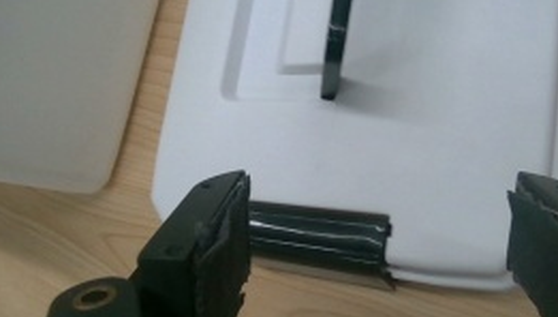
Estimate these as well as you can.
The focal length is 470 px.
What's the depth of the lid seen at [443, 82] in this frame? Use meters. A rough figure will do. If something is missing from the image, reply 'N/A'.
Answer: 0.17 m
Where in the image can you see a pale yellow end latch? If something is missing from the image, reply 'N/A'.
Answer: N/A
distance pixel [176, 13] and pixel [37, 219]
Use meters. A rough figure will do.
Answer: 0.15 m
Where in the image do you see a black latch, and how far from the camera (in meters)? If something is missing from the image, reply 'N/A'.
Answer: [319, 234], 0.18 m
